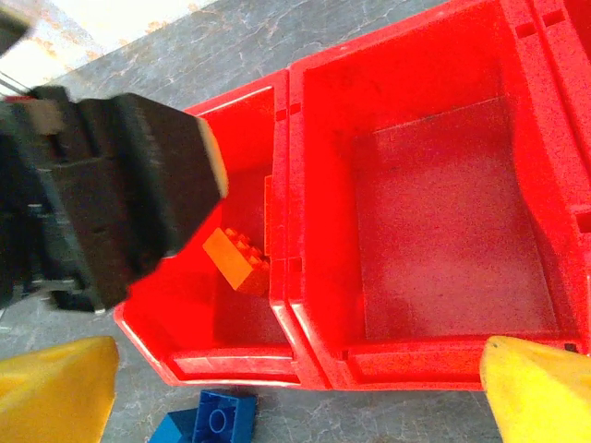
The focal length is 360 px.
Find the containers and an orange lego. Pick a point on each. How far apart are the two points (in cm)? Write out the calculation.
Containers: at (416, 361), depth ≈ 16.5 cm
Orange lego: at (235, 261), depth ≈ 24.4 cm
Gap across the image ≈ 10.3 cm
Depth gap = 24.4 − 16.5 = 7.9 cm
Total distance = √(gap across the image² + depth gap²) = √(10.3² + 7.9²) = 13.0 cm
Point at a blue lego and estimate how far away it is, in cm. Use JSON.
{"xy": [217, 420], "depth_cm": 23.0}
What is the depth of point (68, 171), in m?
0.096
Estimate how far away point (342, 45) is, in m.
0.199
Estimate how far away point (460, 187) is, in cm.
22.0
